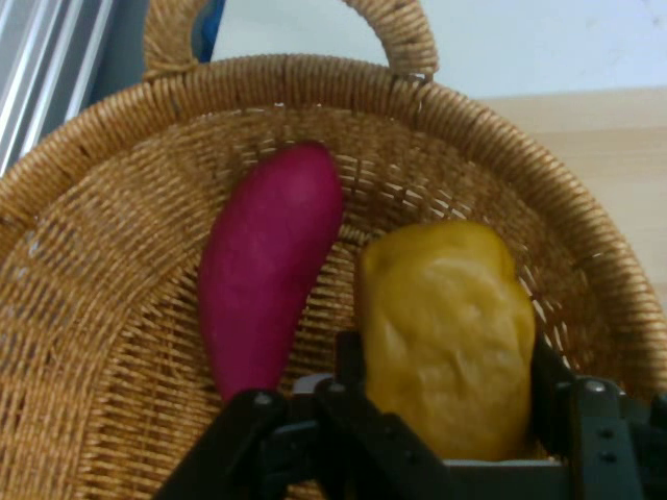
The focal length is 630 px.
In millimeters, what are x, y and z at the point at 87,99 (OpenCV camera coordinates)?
(-141, -86, 364)

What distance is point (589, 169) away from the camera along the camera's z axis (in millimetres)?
285

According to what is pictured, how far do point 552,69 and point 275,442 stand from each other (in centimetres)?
26.2

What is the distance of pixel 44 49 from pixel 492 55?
241 mm

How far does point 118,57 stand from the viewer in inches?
15.45

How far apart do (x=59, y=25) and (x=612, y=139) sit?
296 mm

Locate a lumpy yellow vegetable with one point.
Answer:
[451, 333]

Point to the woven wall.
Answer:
(93, 311)

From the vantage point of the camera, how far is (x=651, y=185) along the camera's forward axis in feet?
0.912

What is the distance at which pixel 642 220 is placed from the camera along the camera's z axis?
0.274 m

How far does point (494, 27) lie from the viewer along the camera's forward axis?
334 mm

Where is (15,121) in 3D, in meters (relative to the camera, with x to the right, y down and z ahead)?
(-0.167, -0.067, 0.334)

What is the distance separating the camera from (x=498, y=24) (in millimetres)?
334

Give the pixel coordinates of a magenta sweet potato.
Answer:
(267,277)

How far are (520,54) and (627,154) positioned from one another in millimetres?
80

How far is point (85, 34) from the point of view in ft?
1.200

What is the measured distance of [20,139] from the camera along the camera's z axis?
334mm
